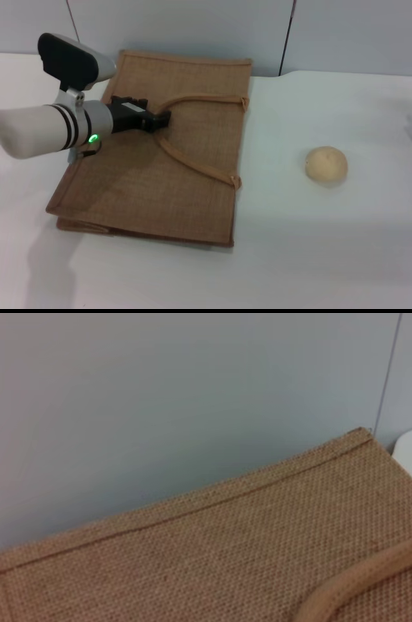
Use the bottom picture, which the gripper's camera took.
### In this image, is point (352, 317) over 20 centimetres away from the camera?
Yes.

### Under 40 centimetres from the camera, the wall at pixel (134, 391)?
Yes.

### the camera and point (336, 344) less than 70 centimetres apart?
Yes.

